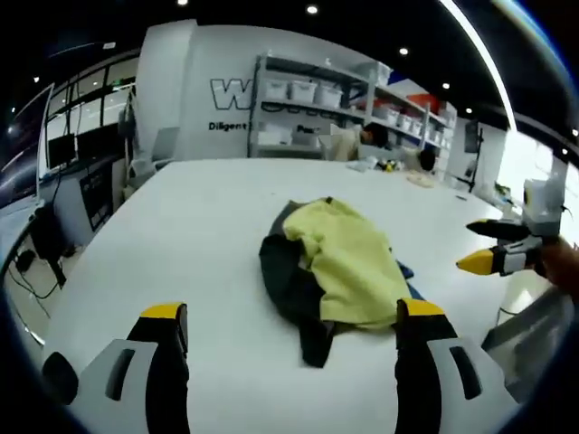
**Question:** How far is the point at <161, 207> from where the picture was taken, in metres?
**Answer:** 0.419 metres

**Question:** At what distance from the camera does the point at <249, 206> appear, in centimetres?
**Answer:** 47.6 centimetres

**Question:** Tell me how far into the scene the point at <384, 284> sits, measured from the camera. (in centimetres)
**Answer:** 21.5 centimetres

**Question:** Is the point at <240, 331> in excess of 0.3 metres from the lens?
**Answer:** no

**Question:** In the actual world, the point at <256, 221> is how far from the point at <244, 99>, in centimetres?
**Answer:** 247.6 centimetres

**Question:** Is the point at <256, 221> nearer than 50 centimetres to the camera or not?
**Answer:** yes

